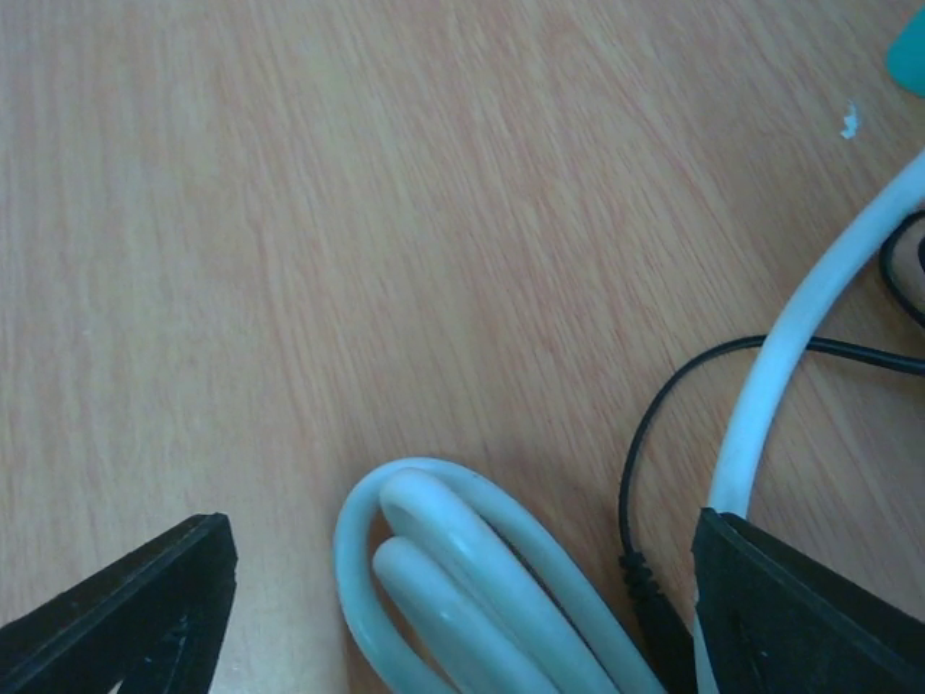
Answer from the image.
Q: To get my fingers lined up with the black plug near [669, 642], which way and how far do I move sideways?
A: 3.9 cm to the right
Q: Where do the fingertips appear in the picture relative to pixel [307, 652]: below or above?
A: above
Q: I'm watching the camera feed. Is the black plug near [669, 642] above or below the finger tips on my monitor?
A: below
